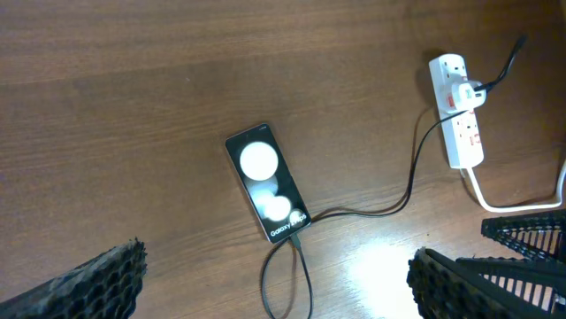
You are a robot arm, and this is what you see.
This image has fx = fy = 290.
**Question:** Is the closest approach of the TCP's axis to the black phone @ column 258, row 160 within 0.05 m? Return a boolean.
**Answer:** false

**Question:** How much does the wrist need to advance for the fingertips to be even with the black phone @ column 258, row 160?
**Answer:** 30.2 cm ahead.

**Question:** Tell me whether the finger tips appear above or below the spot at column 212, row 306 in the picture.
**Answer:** In the picture, the finger tips are above the spot at column 212, row 306.

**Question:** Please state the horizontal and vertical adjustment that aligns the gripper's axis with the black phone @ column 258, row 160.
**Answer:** It's 3.6 cm to the left and 11.2 cm down.

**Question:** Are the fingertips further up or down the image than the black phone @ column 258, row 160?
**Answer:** The fingertips are further down in the image.

